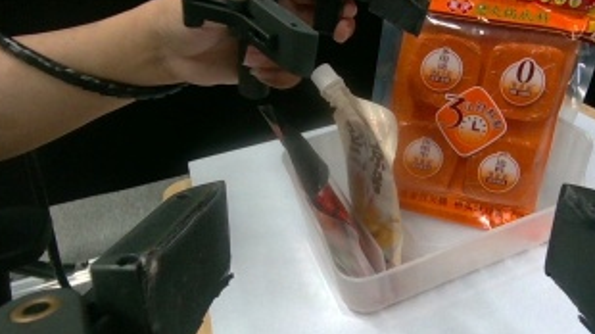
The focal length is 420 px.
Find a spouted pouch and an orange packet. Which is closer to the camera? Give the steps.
Spouted pouch: at (369, 183), depth ≈ 29.7 cm
Orange packet: at (478, 141), depth ≈ 37.0 cm
Comparison: 29.7 < 37.0
Closer to the camera: spouted pouch
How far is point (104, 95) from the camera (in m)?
0.327
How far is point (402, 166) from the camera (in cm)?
39.1
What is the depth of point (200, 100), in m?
1.427
